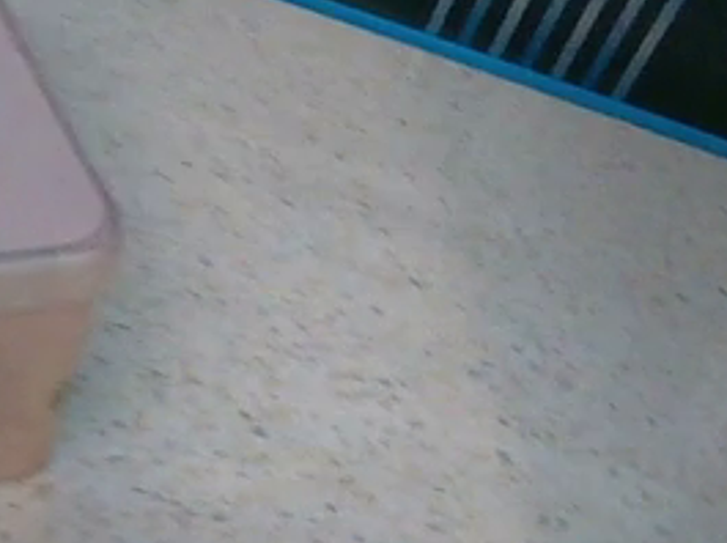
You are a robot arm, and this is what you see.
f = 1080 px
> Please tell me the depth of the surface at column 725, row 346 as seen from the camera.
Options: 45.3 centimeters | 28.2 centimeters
45.3 centimeters
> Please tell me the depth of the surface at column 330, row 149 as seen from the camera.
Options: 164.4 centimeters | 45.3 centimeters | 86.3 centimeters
45.3 centimeters
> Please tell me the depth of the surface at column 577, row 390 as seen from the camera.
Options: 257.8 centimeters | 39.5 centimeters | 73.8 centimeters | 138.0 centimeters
39.5 centimeters
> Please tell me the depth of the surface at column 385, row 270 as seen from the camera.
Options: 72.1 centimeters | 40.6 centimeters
40.6 centimeters
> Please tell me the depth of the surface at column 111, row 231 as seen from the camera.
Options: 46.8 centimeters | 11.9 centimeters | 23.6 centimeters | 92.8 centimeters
23.6 centimeters
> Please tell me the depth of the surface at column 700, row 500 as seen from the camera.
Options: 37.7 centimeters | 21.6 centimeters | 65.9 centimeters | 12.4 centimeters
37.7 centimeters
